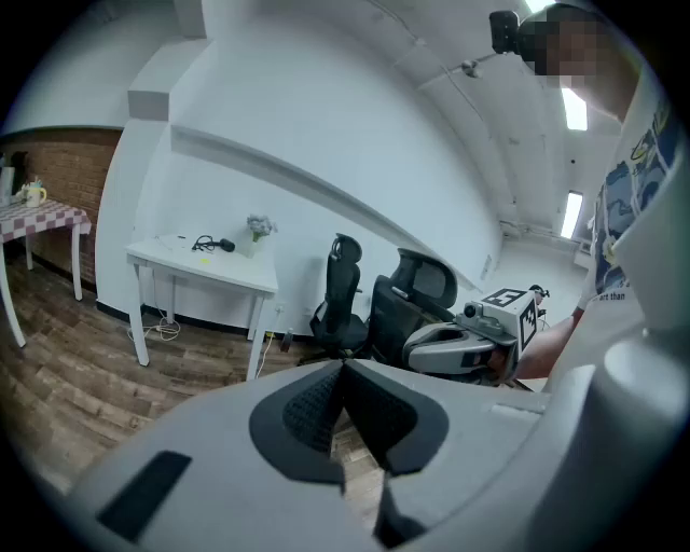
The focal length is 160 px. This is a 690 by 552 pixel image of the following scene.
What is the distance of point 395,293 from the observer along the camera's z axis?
0.702 metres

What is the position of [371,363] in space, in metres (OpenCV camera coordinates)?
(0.018, 0.060, 0.101)

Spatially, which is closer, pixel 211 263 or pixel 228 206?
pixel 211 263

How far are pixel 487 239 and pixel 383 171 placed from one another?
2950mm

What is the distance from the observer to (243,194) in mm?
1059

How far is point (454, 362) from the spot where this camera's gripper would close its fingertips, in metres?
0.132

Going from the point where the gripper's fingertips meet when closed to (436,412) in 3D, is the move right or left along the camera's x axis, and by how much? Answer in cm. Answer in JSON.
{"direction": "right", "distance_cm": 2.5}

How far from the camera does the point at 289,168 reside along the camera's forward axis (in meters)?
1.126

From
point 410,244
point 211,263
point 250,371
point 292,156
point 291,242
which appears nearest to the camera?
point 211,263

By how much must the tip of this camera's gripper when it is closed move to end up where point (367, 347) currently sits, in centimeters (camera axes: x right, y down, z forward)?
(12.1, 36.0, 77.3)

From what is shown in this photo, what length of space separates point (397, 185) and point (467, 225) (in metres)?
1.629

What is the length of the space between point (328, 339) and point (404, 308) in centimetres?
72.4

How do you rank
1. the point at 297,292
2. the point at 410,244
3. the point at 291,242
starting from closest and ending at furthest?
1. the point at 291,242
2. the point at 297,292
3. the point at 410,244

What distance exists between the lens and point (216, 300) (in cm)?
118.0

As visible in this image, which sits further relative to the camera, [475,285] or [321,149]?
[475,285]

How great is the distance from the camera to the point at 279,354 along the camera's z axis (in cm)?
138.5

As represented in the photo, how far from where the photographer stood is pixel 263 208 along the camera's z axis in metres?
1.160

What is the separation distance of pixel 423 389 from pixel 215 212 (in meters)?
1.485

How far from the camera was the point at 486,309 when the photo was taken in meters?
0.181

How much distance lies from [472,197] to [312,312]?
2945 mm

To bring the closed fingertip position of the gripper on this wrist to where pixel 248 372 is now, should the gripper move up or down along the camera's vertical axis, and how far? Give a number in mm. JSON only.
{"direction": "down", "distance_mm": 582}

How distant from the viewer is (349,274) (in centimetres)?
105.2

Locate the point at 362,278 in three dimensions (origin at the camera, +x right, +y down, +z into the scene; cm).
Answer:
(20.0, 3.3, 177.4)

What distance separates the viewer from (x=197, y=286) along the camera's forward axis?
1081 mm

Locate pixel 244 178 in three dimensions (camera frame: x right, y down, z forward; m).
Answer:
(-0.768, -0.746, 1.023)

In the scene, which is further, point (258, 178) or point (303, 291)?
point (303, 291)

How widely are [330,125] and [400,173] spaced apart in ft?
2.626
